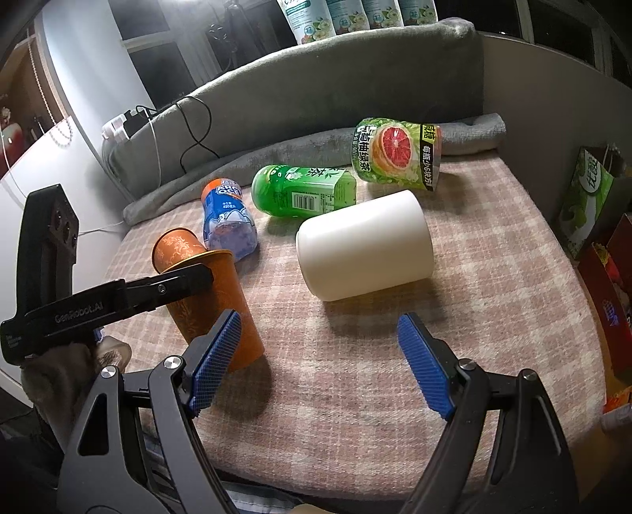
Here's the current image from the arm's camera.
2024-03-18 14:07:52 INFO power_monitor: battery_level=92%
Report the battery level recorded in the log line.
92%
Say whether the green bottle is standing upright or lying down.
lying on its side
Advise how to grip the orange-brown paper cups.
Grip them gently around the sides so the thin walls don't get crushed.
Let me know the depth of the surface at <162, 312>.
26.4 centimetres.
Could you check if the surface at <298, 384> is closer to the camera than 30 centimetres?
Yes.
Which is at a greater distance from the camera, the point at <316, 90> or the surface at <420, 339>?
The point at <316, 90>.
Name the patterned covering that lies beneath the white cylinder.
a pink and white checked cloth
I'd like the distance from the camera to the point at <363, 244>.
16.1 centimetres.
